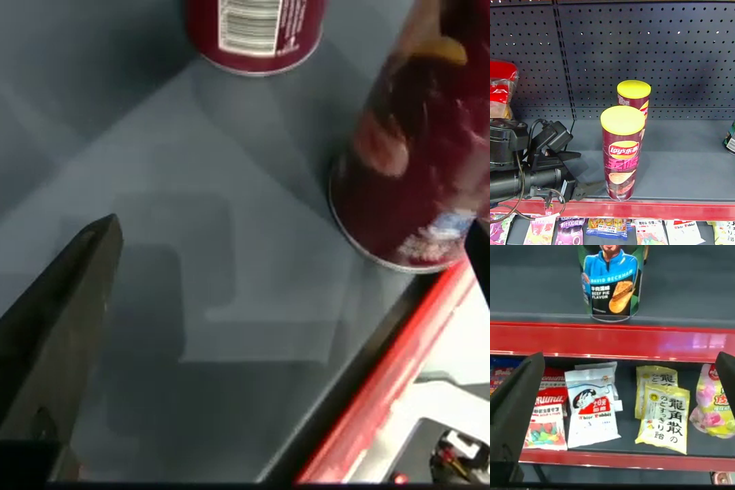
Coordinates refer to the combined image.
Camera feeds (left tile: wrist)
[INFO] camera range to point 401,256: 16.9 cm
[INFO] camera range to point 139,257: 17.7 cm
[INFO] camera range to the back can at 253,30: 18.6 cm
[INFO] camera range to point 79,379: 10.0 cm
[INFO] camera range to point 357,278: 17.7 cm
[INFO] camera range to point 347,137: 20.3 cm
